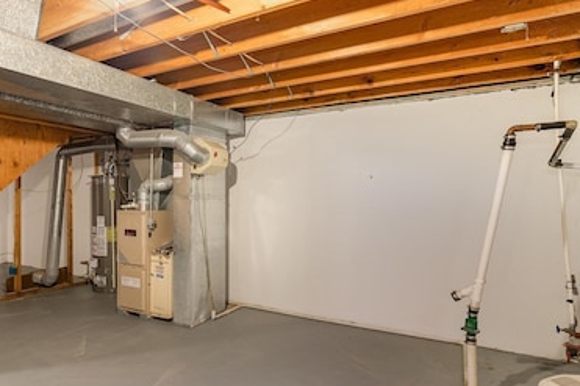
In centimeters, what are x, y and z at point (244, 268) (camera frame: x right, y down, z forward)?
(-55, 84, 416)

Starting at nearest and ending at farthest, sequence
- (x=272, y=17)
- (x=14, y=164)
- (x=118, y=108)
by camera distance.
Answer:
(x=272, y=17) → (x=118, y=108) → (x=14, y=164)

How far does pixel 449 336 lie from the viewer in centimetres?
348

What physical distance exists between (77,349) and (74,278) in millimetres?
2685

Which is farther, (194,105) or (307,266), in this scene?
(307,266)

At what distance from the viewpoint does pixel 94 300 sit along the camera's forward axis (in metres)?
3.97

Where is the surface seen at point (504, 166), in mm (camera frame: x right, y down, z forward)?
(1071, -128, 2286)

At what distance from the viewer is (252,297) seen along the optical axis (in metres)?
4.11

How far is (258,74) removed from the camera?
9.52 feet

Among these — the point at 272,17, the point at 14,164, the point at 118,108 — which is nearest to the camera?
the point at 272,17

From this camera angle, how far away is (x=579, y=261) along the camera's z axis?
10.6ft

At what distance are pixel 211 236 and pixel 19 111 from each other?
207 centimetres

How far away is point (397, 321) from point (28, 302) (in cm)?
388

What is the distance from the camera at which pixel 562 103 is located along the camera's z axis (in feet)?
10.9

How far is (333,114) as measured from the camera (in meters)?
3.89

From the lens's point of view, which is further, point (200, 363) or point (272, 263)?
point (272, 263)

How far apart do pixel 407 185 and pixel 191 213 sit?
194 cm

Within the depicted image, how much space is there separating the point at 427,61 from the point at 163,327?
9.60 feet

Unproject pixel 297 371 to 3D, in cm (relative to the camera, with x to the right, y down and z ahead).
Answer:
(2, 122, 260)

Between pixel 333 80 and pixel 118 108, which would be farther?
pixel 333 80

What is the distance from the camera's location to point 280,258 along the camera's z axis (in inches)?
158

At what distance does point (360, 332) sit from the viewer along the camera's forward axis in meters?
3.54

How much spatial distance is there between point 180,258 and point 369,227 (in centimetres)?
178
